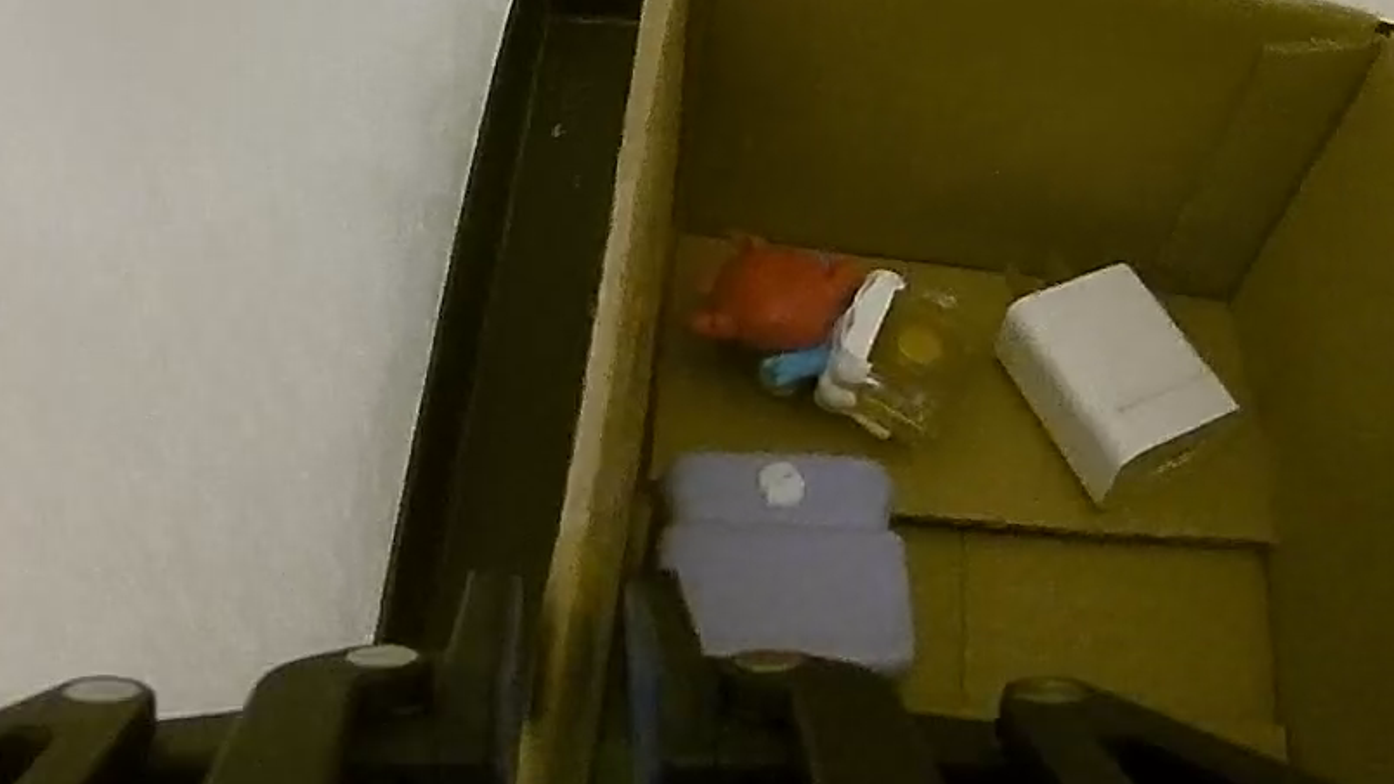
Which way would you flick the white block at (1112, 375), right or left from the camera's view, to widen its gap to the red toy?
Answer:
right
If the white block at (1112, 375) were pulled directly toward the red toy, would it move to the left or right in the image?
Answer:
left
